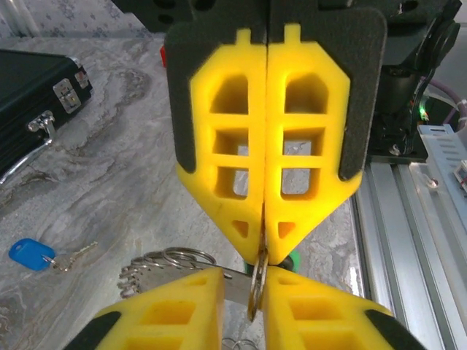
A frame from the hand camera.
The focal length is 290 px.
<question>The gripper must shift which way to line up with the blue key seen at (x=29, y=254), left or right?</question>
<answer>left</answer>
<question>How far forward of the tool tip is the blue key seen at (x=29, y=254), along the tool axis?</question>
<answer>roughly 13.1 centimetres</answer>
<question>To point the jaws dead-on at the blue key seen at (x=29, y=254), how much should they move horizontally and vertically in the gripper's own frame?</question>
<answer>19.2 centimetres left and 10.4 centimetres down</answer>
